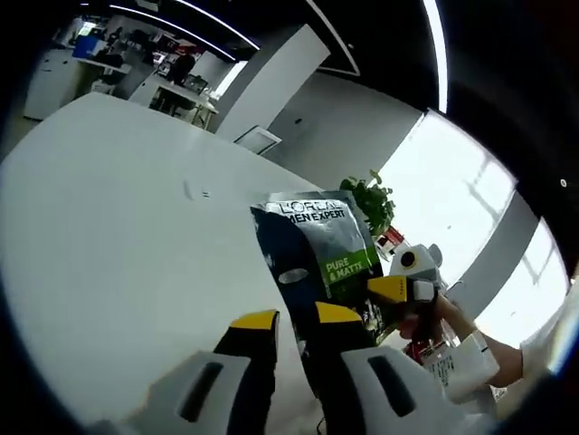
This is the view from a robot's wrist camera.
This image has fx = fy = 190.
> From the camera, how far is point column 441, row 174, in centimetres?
About 185.2 cm.
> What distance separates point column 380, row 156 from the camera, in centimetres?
About 231.5 cm.
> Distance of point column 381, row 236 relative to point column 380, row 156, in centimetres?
About 150.1 cm.
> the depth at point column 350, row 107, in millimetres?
About 2578 mm.
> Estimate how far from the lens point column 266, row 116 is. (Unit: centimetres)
About 255.6 cm.
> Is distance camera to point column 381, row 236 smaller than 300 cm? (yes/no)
Yes.
